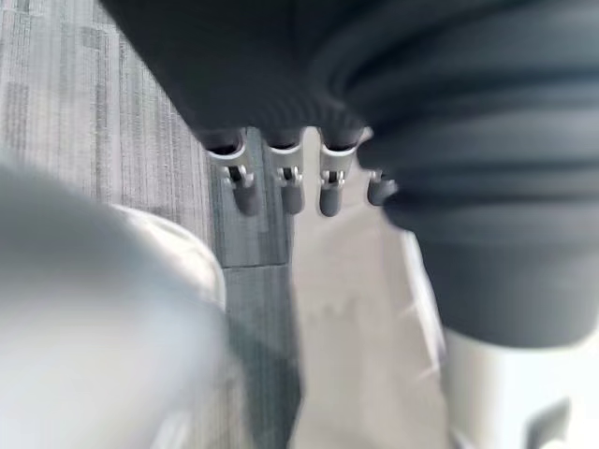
(1) What distance is there between the spot at pixel [209, 99] and the spot at pixel [65, 356]?
[A] 0.115 m
[B] 0.283 m
[C] 0.180 m
[D] 0.073 m
Solution: [C]
(2) Estimate the camera's range to the spot at pixel [424, 144].
[A] 0.009 m
[B] 0.057 m
[C] 0.017 m
[D] 0.031 m
Solution: [B]
(3) Distance of the spot at pixel [129, 74] from the lens?
[A] 0.608 m
[B] 0.307 m
Solution: [A]
(4) If you measured straight from the spot at pixel [424, 144] to the spot at pixel [259, 75] with a ruler, what would you get?
[A] 0.041 m
[B] 0.027 m
Solution: [A]
(5) Depth estimate for the spot at pixel [70, 130], please.
[A] 0.909 m
[B] 0.549 m
Solution: [B]
(6) What's the straight distance from the spot at pixel [129, 74] over to the spot at pixel [70, 130]?
[A] 0.059 m
[B] 0.101 m
[C] 0.172 m
Solution: [C]
(7) Depth reading at the spot at pixel [231, 261]?
[A] 0.356 m
[B] 0.189 m
[C] 0.670 m
Solution: [C]
(8) Estimate how far from the lens the spot at pixel [65, 356] is.
[A] 0.231 m
[B] 0.165 m
[C] 0.118 m
Solution: [B]
